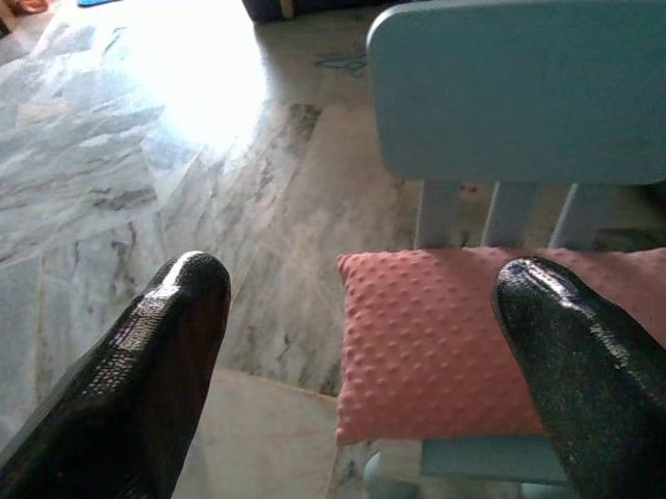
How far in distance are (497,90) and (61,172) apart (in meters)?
1.318

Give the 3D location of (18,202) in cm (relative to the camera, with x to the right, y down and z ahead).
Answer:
(-92.4, -13.8, 122.1)

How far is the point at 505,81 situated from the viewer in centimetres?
42.6

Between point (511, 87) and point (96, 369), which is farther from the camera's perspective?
point (511, 87)

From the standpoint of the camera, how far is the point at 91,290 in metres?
1.025

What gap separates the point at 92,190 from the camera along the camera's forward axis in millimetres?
1225

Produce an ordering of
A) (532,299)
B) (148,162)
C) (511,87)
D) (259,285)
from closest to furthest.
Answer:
(532,299)
(511,87)
(259,285)
(148,162)

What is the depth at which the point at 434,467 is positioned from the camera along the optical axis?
0.486m

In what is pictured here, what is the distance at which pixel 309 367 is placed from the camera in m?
0.879

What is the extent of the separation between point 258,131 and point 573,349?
4.370 ft

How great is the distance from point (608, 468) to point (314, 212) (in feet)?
3.468

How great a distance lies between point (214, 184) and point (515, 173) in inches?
35.52

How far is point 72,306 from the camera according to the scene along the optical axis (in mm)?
1004

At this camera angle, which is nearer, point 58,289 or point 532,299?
point 532,299

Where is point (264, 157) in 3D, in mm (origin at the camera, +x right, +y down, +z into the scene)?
(-210, -272, 1246)

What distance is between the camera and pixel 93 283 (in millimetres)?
1037

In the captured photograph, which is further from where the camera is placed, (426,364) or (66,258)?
(66,258)

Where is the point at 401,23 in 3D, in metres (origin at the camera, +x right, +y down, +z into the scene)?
(0.063, -0.218, 0.403)

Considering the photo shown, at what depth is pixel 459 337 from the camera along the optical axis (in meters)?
0.483

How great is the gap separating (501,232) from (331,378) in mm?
475

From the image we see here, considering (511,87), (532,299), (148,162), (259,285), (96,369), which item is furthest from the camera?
(148,162)

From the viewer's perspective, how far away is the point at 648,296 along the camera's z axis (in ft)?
1.617

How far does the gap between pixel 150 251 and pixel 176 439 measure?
1102mm
